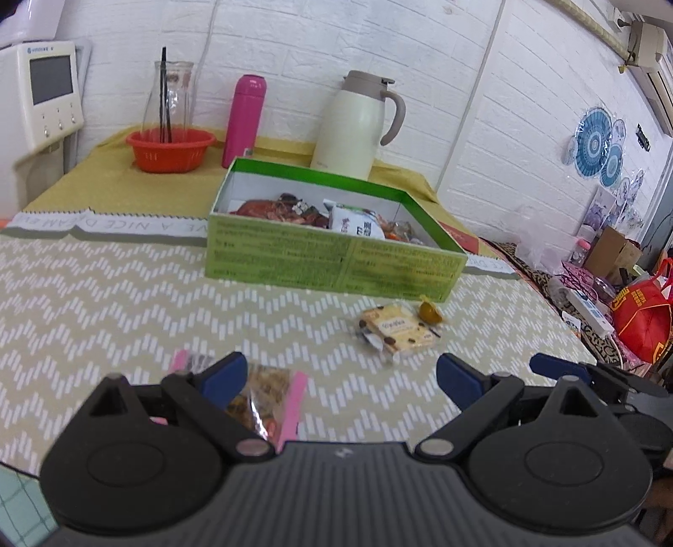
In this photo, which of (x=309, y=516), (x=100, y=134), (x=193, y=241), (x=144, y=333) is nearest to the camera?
(x=309, y=516)

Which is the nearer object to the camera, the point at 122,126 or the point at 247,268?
the point at 247,268

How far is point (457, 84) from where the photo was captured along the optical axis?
67.1 cm

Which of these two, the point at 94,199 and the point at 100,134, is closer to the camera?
the point at 94,199

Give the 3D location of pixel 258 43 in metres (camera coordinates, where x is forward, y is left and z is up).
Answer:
(0.510, 0.188, 0.504)

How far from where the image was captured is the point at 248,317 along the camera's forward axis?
0.862 feet

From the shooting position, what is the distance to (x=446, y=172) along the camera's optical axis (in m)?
0.819

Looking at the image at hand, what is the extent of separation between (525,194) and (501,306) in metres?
0.743

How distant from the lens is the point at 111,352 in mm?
181

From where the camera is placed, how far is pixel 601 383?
0.170m

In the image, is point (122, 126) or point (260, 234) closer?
point (260, 234)

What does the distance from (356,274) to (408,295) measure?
0.074 m

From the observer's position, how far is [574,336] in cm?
41.2

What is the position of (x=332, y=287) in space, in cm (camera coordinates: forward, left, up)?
(32.5, 1.4, -0.8)

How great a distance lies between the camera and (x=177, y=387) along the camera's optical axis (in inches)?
3.18

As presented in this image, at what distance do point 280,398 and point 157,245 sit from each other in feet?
0.780

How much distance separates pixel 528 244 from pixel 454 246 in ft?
2.330

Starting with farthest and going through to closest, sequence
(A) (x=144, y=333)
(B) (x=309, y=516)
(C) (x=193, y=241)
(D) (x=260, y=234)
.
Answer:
(C) (x=193, y=241), (D) (x=260, y=234), (A) (x=144, y=333), (B) (x=309, y=516)

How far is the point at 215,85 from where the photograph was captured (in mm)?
539

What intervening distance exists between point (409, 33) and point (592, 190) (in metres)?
1.069

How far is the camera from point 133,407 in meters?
0.066

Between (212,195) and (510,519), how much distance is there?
50.0cm

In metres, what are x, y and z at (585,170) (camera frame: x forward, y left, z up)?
(0.954, -0.981, 0.448)
